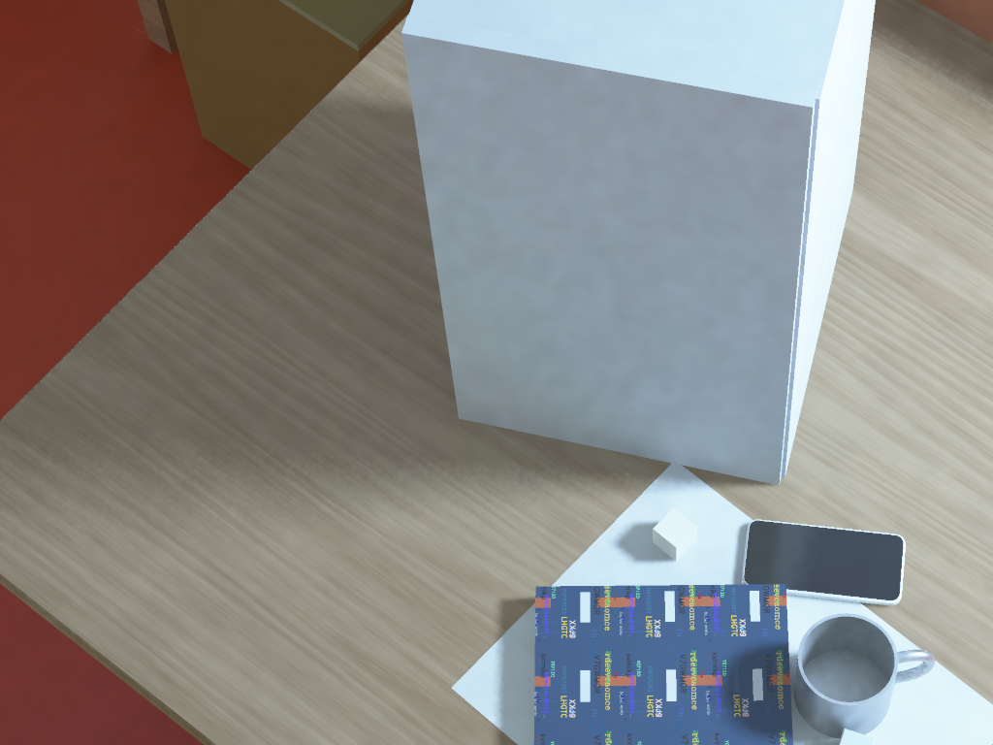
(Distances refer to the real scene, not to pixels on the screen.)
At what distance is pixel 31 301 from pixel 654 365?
145.0 cm

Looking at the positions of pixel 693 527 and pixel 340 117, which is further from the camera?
pixel 340 117

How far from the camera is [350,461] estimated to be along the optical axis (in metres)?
2.380

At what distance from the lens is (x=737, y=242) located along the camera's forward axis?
78.62 inches

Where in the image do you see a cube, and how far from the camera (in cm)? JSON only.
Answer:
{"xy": [675, 534], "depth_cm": 228.9}

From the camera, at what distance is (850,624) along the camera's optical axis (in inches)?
86.57

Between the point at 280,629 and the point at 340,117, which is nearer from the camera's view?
the point at 280,629

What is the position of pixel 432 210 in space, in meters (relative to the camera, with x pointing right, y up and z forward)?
(-0.054, 0.135, 2.079)

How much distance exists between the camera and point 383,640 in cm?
228.6

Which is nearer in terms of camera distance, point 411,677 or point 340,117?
point 411,677

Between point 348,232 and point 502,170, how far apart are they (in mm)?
536

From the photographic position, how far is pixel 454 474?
2.366 m

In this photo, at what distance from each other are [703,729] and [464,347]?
40.6 centimetres

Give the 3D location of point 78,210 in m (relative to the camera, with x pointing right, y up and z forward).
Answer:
(-0.588, 0.227, 3.495)

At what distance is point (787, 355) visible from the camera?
213.0cm

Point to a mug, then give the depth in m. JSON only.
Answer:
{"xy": [849, 674], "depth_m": 2.238}

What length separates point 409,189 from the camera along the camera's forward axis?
2.531 meters

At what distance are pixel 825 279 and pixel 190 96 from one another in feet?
4.842

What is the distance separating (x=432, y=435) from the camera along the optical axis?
238.9cm
